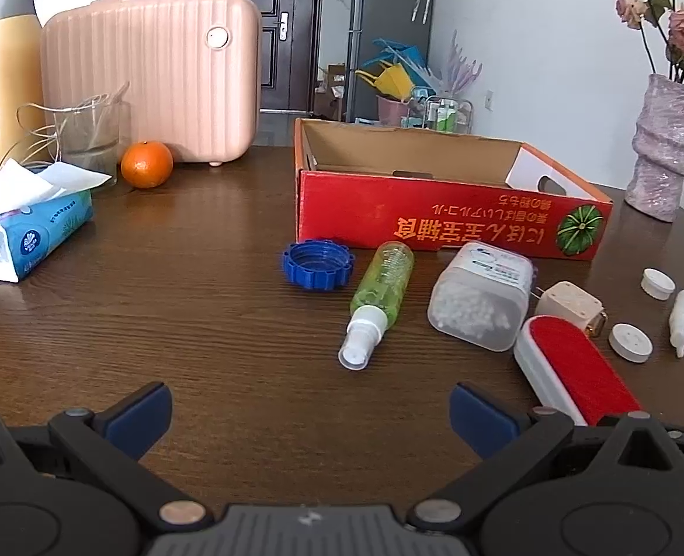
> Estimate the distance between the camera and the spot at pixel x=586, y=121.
Its depth is about 111.8 cm.
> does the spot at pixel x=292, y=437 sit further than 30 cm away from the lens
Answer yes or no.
no
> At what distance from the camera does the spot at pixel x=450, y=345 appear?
Depth: 28.8 cm.
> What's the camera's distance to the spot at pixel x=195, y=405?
That's 22.2 cm.
